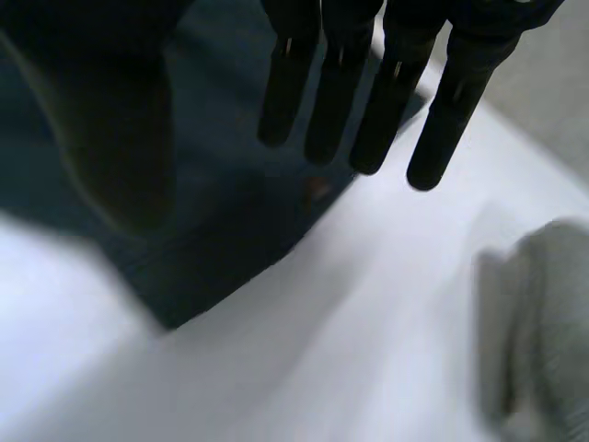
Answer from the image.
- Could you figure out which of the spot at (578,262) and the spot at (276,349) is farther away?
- the spot at (578,262)
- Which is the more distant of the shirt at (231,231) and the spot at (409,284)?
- the spot at (409,284)
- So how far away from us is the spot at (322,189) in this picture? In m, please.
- 0.293 m
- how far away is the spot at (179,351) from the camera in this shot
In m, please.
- 0.186 m
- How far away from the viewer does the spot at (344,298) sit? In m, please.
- 0.245 m
